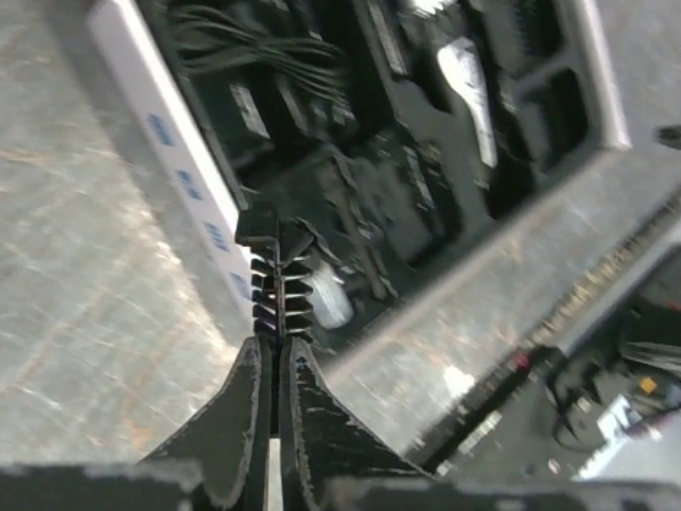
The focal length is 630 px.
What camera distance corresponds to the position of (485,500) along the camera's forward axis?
33 millimetres

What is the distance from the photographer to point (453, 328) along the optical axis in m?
0.446

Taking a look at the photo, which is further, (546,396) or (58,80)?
(546,396)

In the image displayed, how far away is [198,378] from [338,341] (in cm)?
8.3

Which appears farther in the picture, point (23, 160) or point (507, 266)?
point (507, 266)

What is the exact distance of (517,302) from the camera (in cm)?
47.9

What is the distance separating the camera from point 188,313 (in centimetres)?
33.7

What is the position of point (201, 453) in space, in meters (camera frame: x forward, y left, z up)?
(0.077, 0.018, -0.025)

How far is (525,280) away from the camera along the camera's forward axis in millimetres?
482

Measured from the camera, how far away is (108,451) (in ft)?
1.049

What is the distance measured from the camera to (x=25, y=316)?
29.1cm

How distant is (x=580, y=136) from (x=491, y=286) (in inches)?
4.63

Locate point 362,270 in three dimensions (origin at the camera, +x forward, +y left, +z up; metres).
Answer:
(0.335, -0.011, -0.008)

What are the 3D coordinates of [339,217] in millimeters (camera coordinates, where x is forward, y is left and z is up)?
(322, 1, 19)

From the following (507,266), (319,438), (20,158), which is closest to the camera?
(319,438)

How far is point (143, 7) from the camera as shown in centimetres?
25.0

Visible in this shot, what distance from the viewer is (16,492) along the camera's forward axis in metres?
0.031

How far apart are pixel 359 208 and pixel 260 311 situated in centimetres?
19.5

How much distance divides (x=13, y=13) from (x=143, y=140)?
0.081m

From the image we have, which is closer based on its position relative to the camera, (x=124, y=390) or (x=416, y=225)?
(x=124, y=390)

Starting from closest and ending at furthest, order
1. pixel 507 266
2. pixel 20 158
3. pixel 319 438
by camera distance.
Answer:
pixel 319 438 → pixel 20 158 → pixel 507 266

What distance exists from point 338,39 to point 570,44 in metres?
0.159

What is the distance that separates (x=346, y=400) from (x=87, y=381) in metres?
0.165
